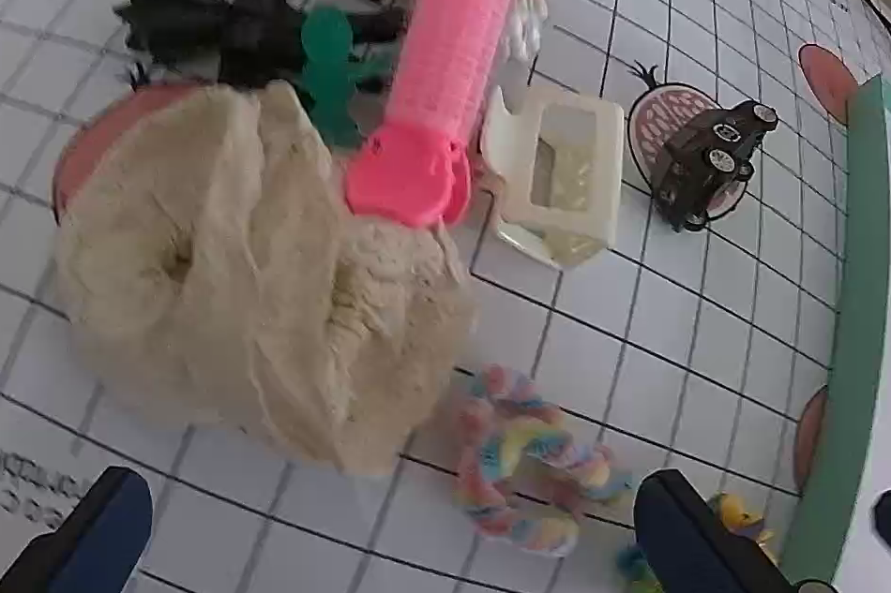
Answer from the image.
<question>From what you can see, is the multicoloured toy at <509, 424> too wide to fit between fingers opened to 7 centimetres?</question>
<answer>No</answer>
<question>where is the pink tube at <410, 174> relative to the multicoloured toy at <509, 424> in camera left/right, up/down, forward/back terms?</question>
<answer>Left 2.5 centimetres, then up 6.3 centimetres, then back 0.0 centimetres</answer>
